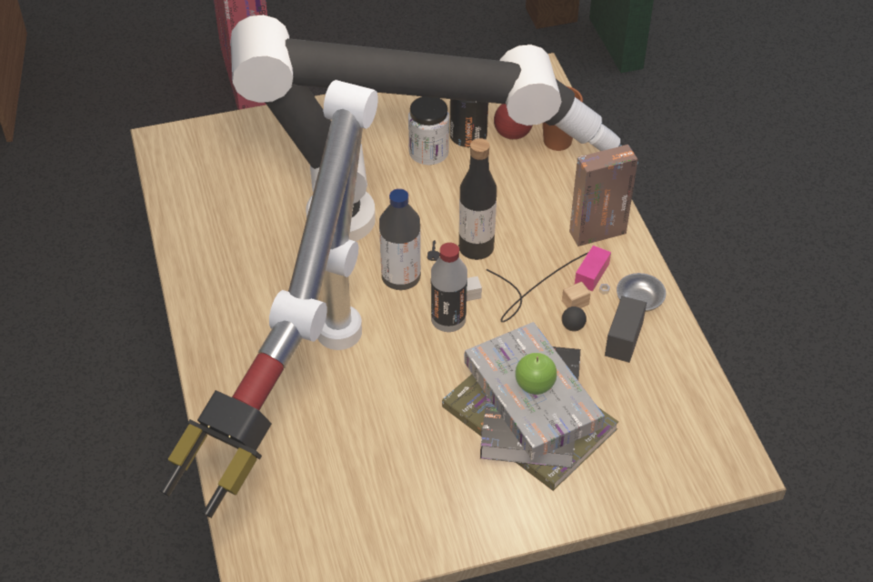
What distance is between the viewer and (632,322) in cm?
210.4

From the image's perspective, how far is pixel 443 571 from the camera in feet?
6.161

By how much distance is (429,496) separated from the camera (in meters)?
1.958

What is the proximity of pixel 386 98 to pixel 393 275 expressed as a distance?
18.68 inches

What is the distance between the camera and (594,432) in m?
2.009

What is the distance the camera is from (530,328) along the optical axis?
6.746 ft

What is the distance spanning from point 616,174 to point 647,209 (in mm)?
1098

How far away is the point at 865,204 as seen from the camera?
3.271 m

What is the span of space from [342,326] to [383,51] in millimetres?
430

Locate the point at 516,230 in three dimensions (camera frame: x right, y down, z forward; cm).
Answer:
(13.5, -10.3, 230.8)

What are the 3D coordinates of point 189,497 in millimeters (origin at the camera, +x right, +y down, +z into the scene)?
(-494, 414, 2721)

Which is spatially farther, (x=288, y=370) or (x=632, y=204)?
(x=632, y=204)

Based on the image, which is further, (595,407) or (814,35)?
(814,35)

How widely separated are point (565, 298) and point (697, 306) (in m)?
0.951

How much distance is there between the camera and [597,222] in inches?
88.70

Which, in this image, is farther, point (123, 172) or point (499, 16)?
point (499, 16)

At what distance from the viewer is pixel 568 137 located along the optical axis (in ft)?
7.928

